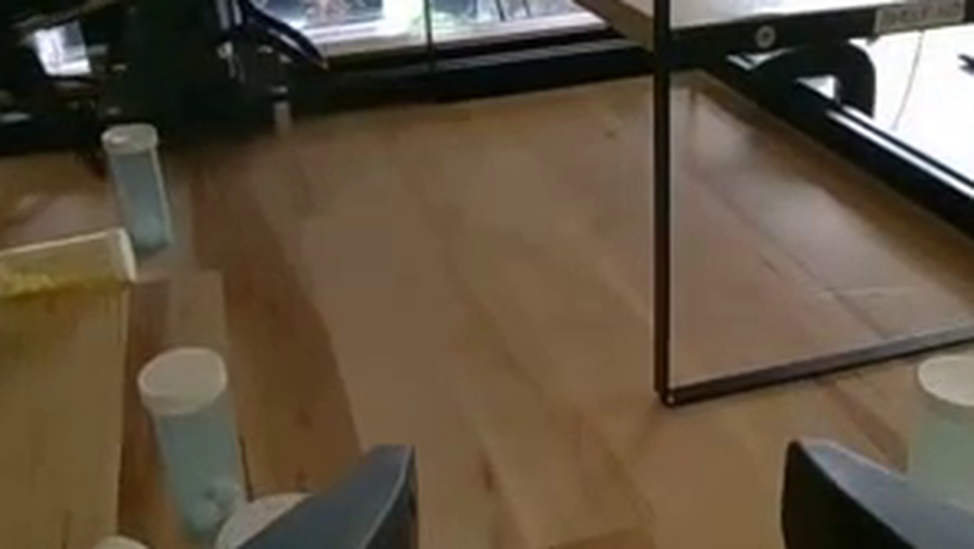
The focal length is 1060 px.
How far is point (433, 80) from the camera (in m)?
0.754
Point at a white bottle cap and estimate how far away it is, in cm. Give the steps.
Position in the image: (181, 380)
Endpoints: (142, 400), (221, 361)
Span in the image = √((221 − 142)² + (400 − 361)²) = 88 px
Physical span ≈ 2.7 cm
Distance = focal length × physical span / span in the image = 1060 × 2.7 / 88 = 32.5 cm
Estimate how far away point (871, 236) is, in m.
0.537
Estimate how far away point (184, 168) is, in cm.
65.5
